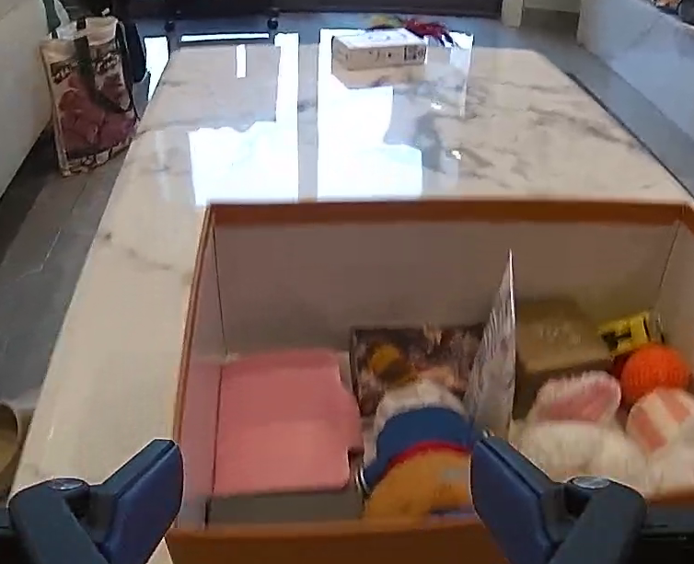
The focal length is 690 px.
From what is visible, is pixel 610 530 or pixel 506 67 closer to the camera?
pixel 610 530

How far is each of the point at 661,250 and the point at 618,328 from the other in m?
0.063

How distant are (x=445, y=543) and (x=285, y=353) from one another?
213 mm

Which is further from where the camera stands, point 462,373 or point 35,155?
point 35,155

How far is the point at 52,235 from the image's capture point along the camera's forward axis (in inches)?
50.82

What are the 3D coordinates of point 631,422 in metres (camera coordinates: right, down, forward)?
(0.153, 0.075, 0.340)

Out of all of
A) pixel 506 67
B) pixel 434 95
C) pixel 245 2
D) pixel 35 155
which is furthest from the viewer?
pixel 245 2

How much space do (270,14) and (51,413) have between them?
2.477 meters

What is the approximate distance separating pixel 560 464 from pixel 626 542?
0.213m

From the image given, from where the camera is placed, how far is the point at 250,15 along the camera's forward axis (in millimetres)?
2584

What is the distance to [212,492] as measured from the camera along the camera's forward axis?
12.67 inches

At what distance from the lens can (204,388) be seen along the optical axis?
12.70 inches

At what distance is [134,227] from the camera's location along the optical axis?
22.41 inches

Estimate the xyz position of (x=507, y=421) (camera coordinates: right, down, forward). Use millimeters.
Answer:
(78, 68, 322)

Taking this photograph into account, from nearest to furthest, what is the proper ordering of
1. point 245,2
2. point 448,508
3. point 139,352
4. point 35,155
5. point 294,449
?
point 448,508 → point 294,449 → point 139,352 → point 35,155 → point 245,2

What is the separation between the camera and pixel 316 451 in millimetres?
347

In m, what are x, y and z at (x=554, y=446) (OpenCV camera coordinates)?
(0.091, 0.072, 0.286)

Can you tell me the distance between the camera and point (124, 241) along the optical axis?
1.807 feet

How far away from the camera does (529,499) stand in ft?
0.339

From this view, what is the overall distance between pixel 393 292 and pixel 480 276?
54 mm

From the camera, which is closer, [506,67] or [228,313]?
[228,313]

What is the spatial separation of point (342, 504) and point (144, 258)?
0.302 m

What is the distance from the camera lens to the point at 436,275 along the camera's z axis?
0.407m
